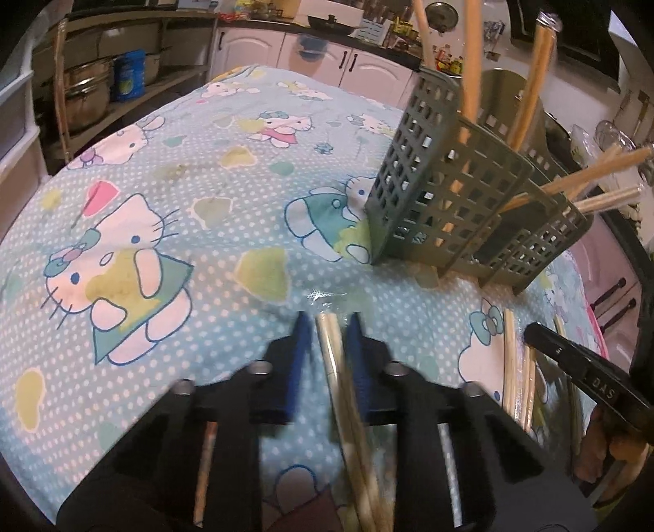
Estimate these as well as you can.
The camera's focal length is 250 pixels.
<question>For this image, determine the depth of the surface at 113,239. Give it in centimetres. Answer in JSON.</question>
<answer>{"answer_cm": 11.3}</answer>
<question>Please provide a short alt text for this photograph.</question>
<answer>A robotic gripper holds wooden sticks above a cartoon-patterned tablecloth beside a grey perforated basket in a kitchen.</answer>
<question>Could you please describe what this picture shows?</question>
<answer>The picture shows a kitchen in which a black gripper holds light wooden sticks over a table covered with a blue cartoon-cat cloth, with a grey basket of utensils nearby and a second black tool and a hand at the right.</answer>
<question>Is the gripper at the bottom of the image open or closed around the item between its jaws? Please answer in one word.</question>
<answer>Closed</answer>
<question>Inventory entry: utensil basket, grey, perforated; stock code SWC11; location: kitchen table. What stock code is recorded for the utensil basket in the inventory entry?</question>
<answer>Stock code SWC11</answer>
